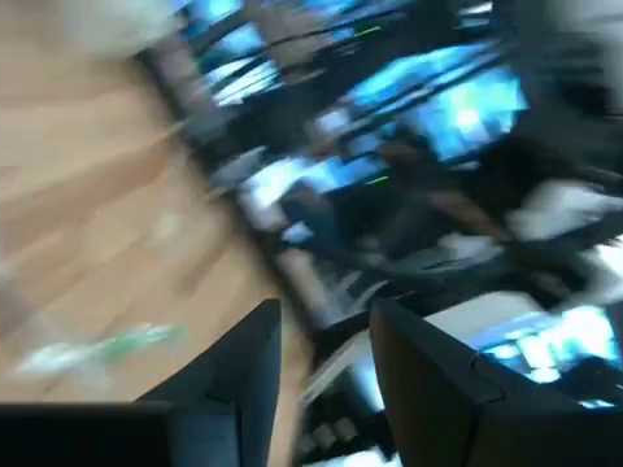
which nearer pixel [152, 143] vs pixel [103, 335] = pixel [103, 335]
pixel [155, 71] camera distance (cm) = 60
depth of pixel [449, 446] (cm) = 7
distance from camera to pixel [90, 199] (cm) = 39
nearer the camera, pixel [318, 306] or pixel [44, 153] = pixel [44, 153]
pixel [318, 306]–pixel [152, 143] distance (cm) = 39
